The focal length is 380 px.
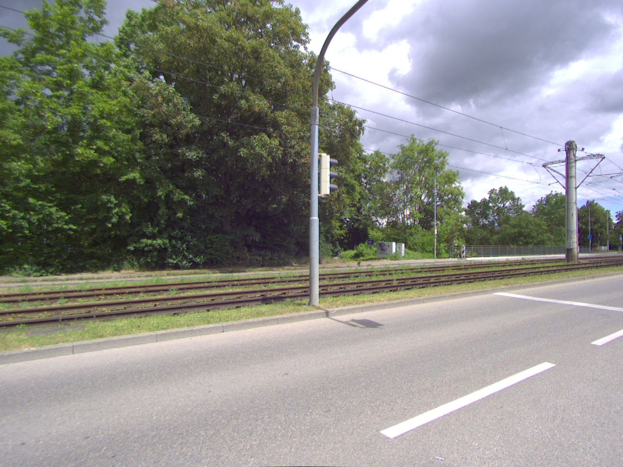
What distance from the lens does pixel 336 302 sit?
7640 mm

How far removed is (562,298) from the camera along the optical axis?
9448mm

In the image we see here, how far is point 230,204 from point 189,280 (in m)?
9.47

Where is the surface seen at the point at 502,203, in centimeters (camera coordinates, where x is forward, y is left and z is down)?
(7045, -3486, -519)

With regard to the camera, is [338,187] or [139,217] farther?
[338,187]

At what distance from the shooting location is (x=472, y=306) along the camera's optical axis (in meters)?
8.17

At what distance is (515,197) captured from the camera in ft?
218

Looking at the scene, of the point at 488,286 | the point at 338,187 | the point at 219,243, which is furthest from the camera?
the point at 338,187

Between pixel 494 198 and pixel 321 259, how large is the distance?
170ft

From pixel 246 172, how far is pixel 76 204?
27.8 ft

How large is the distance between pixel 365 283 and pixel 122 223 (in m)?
13.1

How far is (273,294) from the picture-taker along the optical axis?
9.57 meters

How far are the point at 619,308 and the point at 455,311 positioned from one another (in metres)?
3.83

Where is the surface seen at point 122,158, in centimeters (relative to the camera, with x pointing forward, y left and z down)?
(2028, 1009, -384)

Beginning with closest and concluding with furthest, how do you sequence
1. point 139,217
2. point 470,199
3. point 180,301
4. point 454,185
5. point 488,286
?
point 180,301, point 488,286, point 139,217, point 454,185, point 470,199

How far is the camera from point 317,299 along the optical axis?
8.20m

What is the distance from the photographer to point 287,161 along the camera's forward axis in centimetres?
2154

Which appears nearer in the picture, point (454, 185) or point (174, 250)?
point (174, 250)

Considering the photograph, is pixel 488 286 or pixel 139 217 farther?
pixel 139 217

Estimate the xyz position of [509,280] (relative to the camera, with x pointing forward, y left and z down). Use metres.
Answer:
(12.35, -6.33, 1.46)

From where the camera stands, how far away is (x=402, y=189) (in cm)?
4191

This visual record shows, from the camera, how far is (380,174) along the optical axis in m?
48.0

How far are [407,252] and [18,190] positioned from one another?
28.6 meters
